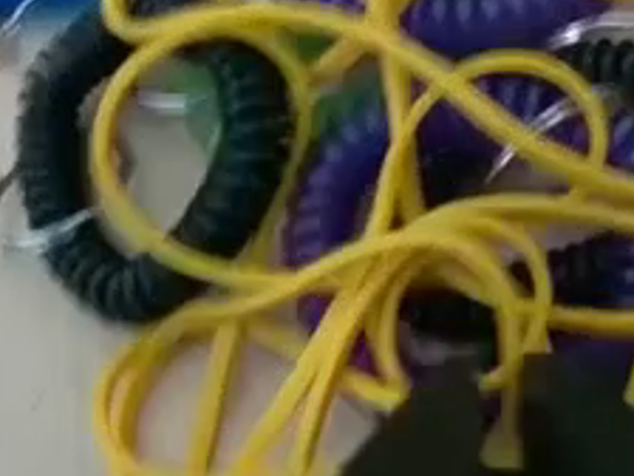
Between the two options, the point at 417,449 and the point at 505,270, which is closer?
the point at 417,449

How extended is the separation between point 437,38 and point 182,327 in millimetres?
54

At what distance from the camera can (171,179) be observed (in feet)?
0.489

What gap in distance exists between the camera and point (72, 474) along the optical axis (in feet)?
0.456

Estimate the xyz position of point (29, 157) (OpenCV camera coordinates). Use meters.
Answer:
(-0.043, -0.012, 0.145)

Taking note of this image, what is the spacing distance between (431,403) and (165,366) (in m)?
0.060

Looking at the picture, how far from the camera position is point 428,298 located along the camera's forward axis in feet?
0.394

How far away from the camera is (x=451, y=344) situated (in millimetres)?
119

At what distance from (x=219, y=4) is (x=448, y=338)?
59 mm

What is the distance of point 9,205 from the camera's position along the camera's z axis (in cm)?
15.5

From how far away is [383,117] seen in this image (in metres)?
0.120

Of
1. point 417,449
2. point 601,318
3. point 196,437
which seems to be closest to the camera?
point 417,449

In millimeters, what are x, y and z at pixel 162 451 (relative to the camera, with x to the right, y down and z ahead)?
(-22, 31, 136)

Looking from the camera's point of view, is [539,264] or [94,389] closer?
[539,264]

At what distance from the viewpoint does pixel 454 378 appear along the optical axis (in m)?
0.097

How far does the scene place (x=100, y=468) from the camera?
138 mm

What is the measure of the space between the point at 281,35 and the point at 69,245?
44mm

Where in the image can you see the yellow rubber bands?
(440, 134)
